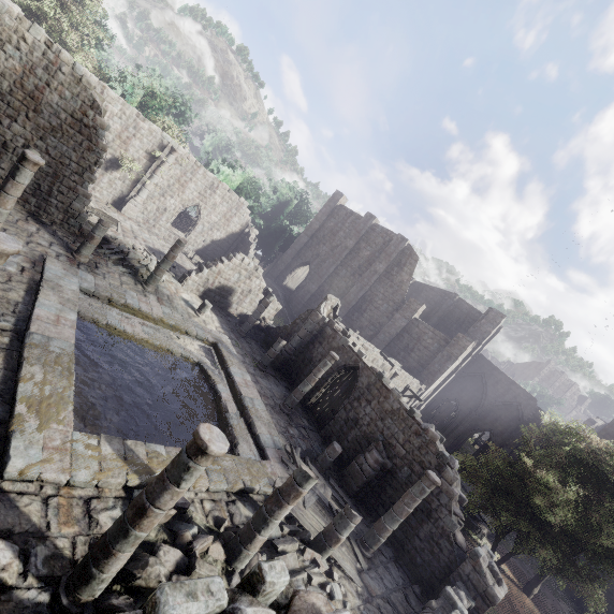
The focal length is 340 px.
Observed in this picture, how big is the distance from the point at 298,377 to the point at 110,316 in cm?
1142

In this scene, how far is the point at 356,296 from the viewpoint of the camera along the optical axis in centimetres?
3343

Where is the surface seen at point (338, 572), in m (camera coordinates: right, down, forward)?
(1.01, 8.58, 11.45)

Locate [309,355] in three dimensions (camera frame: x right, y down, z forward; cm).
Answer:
(15, 304, 2184)

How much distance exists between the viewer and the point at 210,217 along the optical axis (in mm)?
30426

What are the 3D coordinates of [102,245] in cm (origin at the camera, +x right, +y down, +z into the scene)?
(-1115, -339, 1838)

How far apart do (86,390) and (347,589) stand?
33.3ft

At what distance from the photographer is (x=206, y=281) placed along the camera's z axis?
22.9 meters

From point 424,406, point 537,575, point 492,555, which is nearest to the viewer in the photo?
point 492,555

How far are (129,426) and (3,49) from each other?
613 inches

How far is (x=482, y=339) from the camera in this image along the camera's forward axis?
32.0m

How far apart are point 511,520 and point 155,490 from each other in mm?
18936

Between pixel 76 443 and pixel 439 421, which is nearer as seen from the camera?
pixel 76 443

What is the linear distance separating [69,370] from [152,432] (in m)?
3.15

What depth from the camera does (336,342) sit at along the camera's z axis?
20.9m

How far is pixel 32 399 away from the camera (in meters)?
7.97

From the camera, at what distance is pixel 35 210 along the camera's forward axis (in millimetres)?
16315

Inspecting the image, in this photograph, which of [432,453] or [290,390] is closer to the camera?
[432,453]

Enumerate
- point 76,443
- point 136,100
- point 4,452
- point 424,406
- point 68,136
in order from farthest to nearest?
point 424,406 → point 136,100 → point 68,136 → point 76,443 → point 4,452

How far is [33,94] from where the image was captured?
1414 centimetres

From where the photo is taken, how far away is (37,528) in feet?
21.2

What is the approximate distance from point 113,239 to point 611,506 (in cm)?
2938
